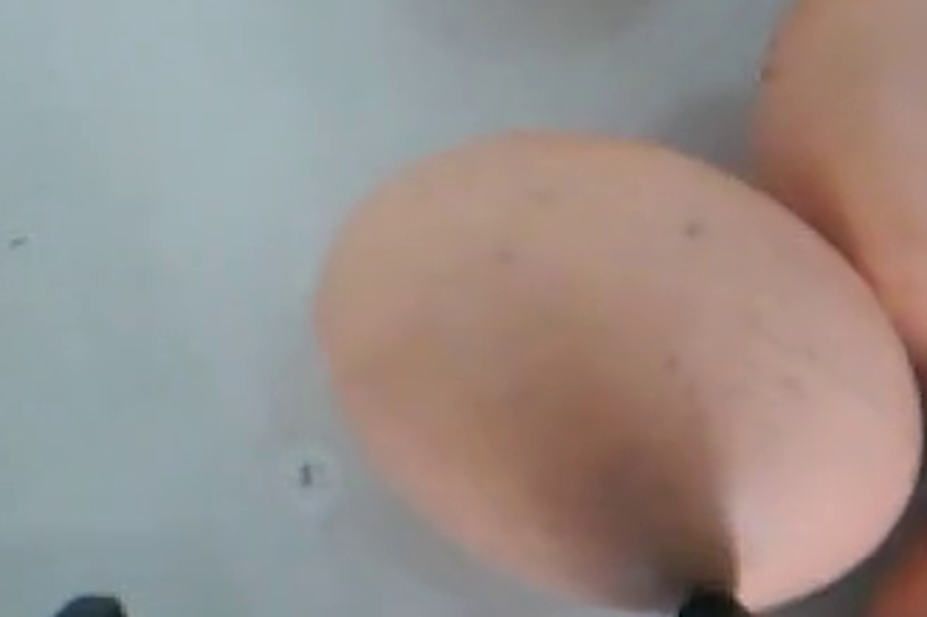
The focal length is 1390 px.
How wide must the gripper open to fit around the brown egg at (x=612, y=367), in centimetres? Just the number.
5.6

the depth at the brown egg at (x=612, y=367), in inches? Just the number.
4.6

